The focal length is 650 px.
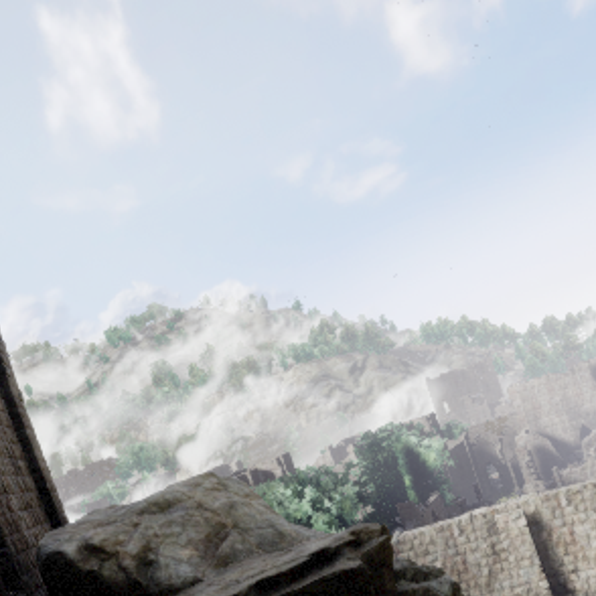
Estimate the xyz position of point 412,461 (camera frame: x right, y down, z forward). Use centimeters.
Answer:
(984, 1410, 5314)

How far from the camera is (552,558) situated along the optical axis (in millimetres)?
25549

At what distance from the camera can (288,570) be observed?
37.2ft

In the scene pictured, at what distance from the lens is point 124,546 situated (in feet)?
38.8

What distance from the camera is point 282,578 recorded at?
36.8 feet

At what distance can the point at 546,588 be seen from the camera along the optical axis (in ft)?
82.3

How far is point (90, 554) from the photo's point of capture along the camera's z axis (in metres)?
11.4

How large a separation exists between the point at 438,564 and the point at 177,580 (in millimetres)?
19702

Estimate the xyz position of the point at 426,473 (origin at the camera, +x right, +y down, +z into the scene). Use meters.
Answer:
(10.90, 14.92, 52.10)

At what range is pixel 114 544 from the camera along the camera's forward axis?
461 inches

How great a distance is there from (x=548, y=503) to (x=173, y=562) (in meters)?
19.7

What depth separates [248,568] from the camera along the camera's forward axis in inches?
462

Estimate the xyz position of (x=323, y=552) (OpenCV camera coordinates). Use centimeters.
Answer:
(48, 495, 1191)

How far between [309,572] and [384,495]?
38.1m

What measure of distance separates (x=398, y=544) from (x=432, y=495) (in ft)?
78.7

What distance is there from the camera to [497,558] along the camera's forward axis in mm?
26534
